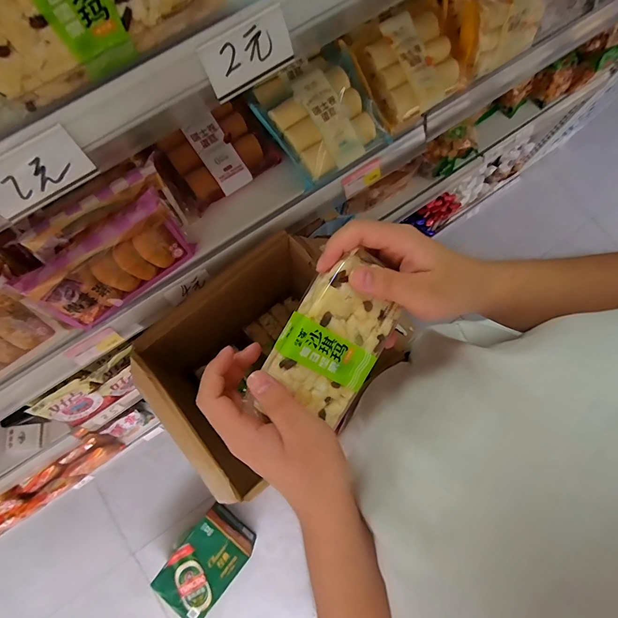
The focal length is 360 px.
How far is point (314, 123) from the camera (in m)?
0.496
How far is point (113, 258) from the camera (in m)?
0.441
